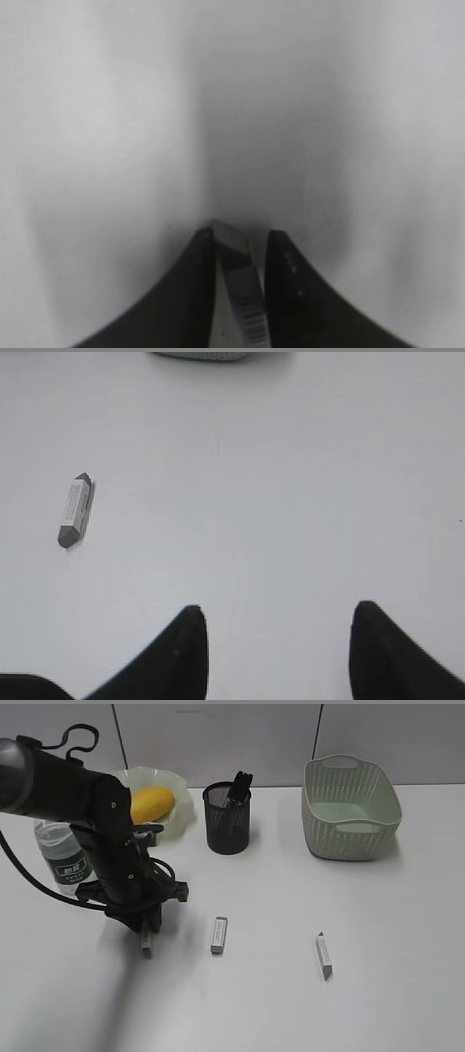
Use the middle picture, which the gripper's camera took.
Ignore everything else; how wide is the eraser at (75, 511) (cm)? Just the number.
2.0
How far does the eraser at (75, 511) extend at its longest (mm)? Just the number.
65
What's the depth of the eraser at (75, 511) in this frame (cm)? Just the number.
35.9
